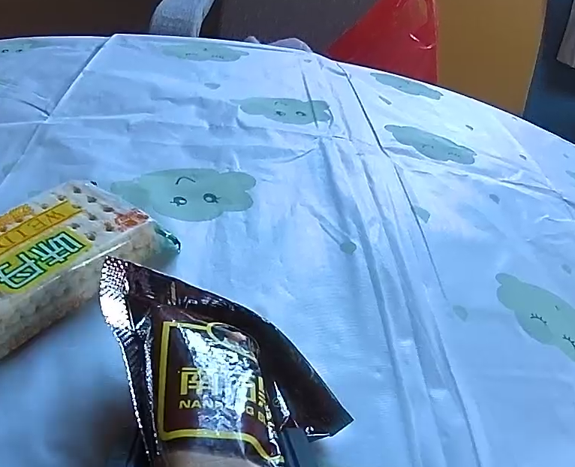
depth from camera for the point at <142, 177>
216 mm
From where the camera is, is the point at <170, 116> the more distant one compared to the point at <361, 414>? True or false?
true
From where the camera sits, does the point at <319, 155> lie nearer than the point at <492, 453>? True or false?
false
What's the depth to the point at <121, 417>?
117 mm
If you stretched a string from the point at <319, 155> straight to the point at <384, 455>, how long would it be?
174 mm
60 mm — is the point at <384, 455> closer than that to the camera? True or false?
false
